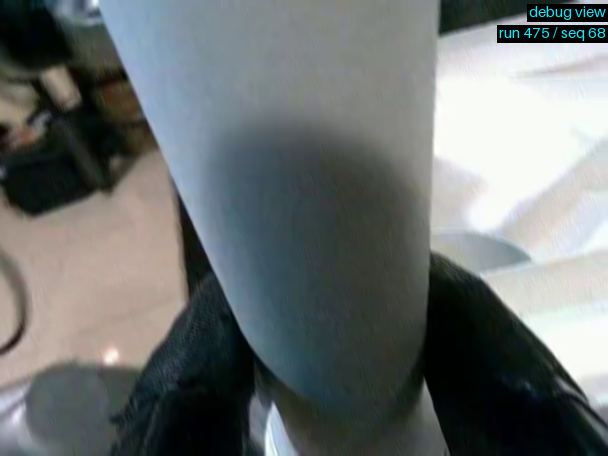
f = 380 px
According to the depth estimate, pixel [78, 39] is 21.7 centimeters from the camera.
